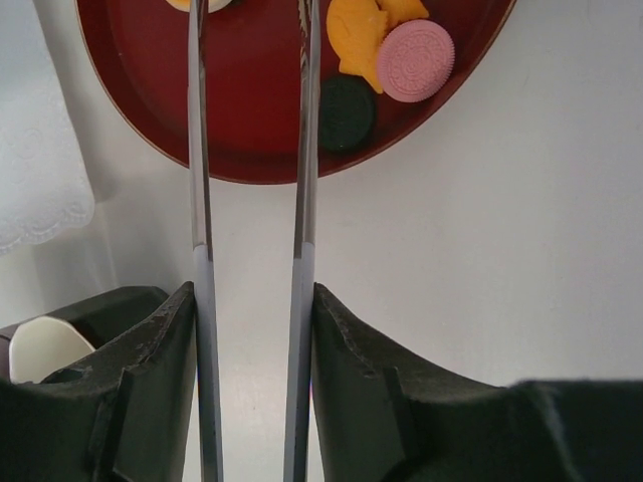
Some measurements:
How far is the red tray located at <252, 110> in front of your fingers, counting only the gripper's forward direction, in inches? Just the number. 7.3
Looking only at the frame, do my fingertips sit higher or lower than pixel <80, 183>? lower
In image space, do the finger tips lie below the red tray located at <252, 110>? yes
